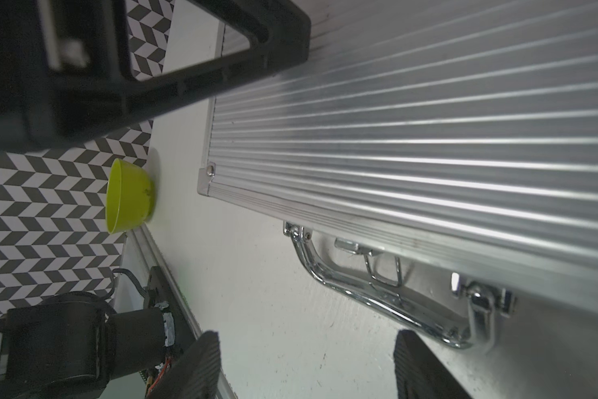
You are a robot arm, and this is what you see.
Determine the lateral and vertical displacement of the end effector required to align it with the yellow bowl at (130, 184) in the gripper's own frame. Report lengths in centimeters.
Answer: 22.9 cm to the left, 9.0 cm down
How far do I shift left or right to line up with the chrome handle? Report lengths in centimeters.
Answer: 5.8 cm to the right
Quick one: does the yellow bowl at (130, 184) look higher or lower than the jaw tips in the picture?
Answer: higher
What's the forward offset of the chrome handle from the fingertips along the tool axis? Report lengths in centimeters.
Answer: 2.8 cm
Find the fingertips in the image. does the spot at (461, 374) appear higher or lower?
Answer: lower
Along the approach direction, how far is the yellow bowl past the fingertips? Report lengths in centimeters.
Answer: 29.2 cm
